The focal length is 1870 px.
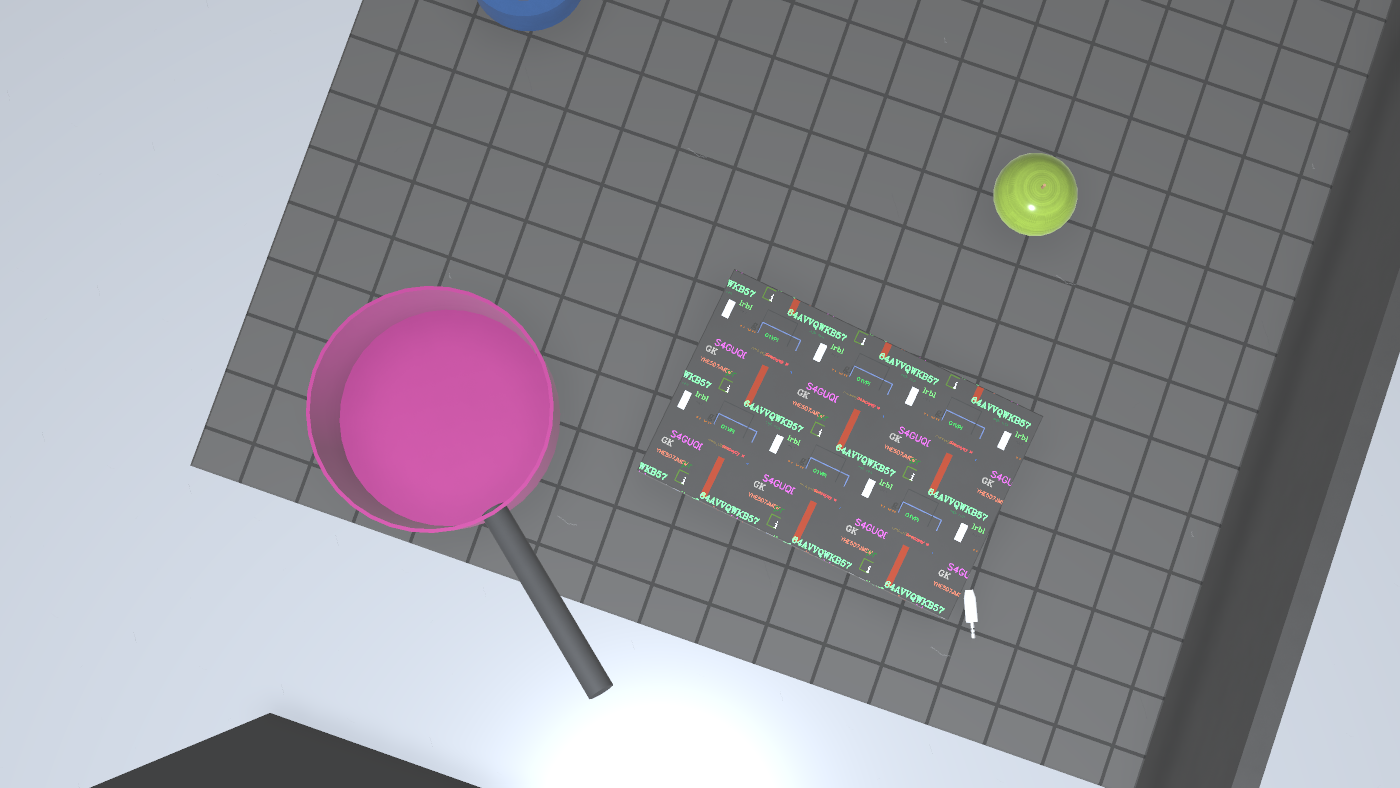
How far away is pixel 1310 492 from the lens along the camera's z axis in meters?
1.478

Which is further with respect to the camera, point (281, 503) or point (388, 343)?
point (281, 503)

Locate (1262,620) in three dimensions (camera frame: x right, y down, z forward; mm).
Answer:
(447, 180, 1487)

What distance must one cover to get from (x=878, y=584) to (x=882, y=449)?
113 mm

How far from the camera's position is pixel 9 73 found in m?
2.480

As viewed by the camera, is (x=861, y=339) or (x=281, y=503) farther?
(x=281, y=503)

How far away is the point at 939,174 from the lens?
1.642m

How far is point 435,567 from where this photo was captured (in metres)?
2.432

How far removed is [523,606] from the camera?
7.966 ft

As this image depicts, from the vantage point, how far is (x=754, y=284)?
5.192 feet

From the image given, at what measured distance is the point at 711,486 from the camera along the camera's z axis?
1.570 metres

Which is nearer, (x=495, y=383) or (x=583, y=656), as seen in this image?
(x=583, y=656)

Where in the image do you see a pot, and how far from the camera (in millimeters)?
(444,430), 1621 millimeters

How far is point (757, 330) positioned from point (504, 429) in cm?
23.7

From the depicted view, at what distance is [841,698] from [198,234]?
1.038m

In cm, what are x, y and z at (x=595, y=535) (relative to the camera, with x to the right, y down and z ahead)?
(-9.0, 12.2, 161.8)

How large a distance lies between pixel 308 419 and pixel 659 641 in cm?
99.8

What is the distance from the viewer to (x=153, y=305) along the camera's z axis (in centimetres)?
245.7
